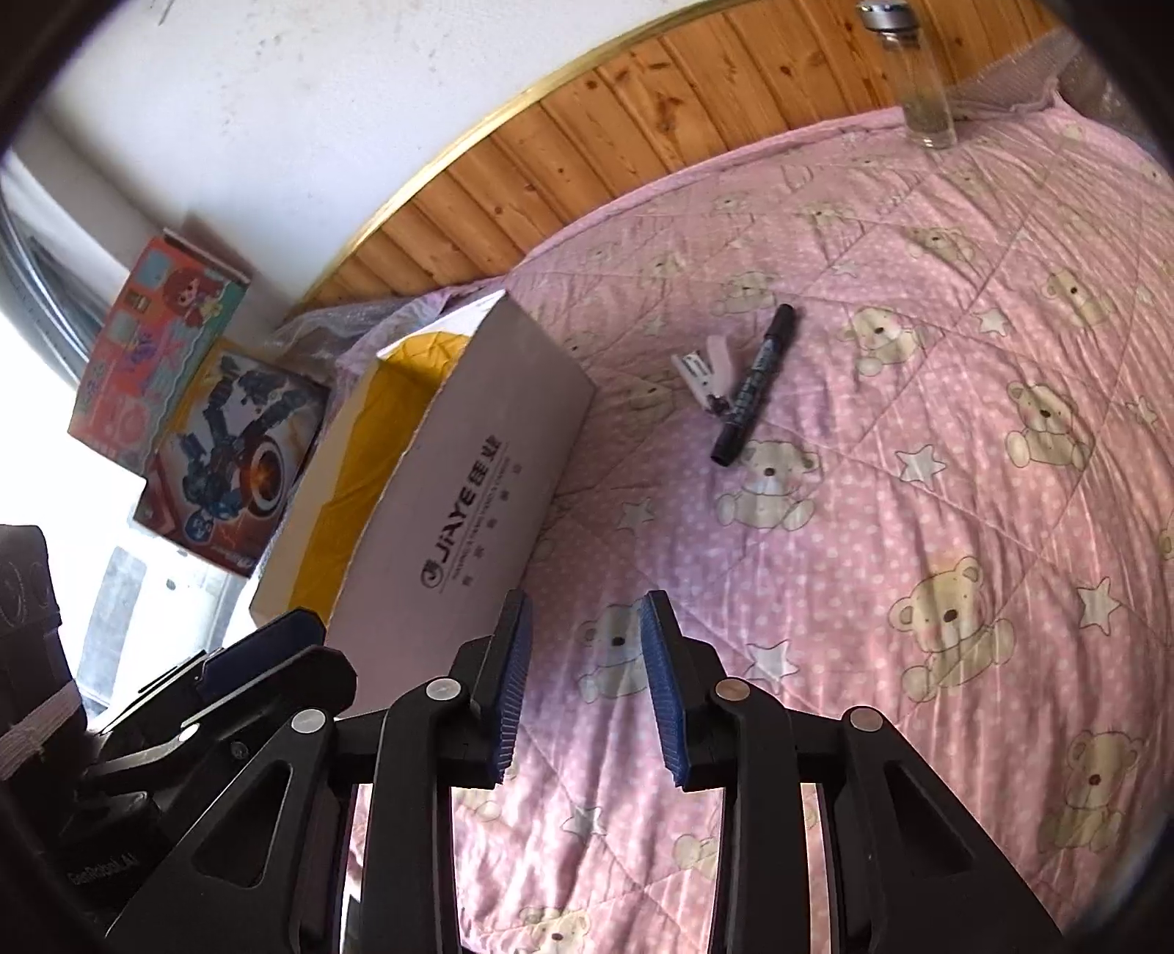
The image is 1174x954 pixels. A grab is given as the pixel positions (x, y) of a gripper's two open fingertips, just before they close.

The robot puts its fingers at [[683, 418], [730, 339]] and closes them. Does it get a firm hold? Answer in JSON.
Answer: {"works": true}

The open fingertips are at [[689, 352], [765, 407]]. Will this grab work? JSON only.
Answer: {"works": false, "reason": "slips"}

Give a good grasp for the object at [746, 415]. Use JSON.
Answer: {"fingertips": [[671, 374], [783, 379]]}

